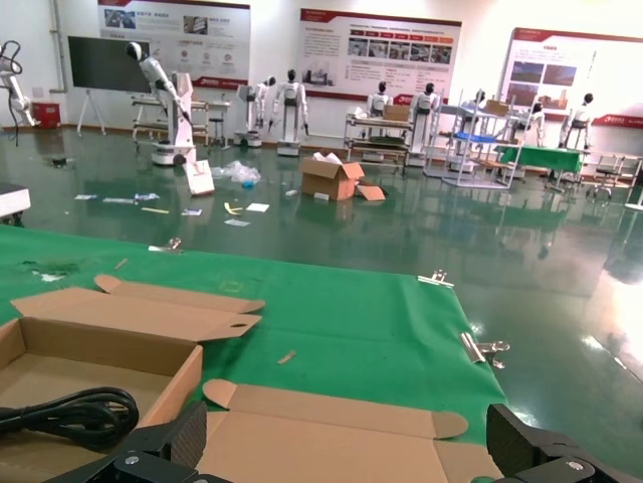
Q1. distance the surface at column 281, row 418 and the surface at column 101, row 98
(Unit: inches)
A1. 286.7 in.

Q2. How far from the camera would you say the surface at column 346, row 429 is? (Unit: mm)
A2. 424 mm.

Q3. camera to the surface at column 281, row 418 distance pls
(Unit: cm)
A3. 42.9 cm.

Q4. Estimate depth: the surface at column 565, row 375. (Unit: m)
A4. 1.801 m.

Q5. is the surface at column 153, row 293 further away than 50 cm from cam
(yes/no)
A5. Yes.

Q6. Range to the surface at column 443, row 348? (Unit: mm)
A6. 591 mm.

